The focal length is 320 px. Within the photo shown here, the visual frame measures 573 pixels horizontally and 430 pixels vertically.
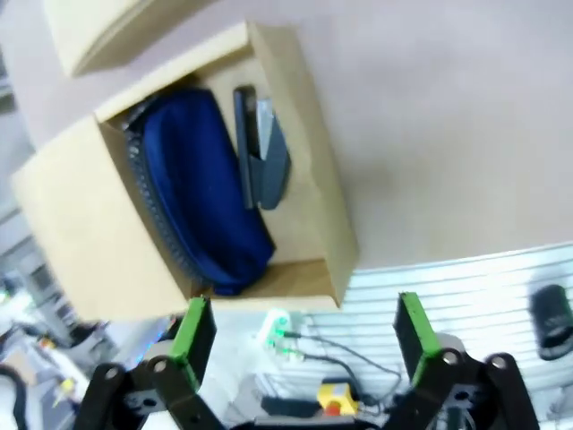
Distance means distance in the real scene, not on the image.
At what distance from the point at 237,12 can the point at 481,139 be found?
0.818 ft

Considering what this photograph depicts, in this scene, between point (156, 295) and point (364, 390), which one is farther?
point (364, 390)

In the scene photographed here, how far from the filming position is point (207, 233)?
0.309 meters

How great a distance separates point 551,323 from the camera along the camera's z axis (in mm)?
357

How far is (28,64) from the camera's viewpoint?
0.378 metres

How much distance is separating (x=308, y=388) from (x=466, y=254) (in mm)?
597

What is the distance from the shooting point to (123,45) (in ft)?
0.794

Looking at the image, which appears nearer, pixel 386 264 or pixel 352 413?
pixel 386 264

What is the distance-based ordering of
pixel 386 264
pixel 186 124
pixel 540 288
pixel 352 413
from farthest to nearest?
pixel 352 413, pixel 540 288, pixel 386 264, pixel 186 124

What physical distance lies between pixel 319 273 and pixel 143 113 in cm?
22.7

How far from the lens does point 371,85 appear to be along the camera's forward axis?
258 millimetres

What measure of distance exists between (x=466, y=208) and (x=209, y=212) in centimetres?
24.7

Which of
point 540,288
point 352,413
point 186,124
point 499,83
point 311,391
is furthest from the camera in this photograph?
point 311,391

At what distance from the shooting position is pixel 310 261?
360 millimetres

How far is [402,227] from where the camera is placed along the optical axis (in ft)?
1.025

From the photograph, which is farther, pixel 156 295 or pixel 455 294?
pixel 455 294

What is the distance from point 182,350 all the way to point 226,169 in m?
0.236

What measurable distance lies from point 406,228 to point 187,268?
0.730ft

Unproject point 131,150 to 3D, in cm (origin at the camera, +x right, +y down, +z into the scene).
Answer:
(-14.2, -6.4, 27.0)

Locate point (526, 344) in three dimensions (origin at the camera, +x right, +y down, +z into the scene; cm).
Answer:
(45.4, 23.2, 46.4)

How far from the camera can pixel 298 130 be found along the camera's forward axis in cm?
22.8

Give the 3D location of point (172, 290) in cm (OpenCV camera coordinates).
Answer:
(-12.8, 7.8, 34.5)

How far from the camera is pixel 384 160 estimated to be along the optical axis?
287 mm
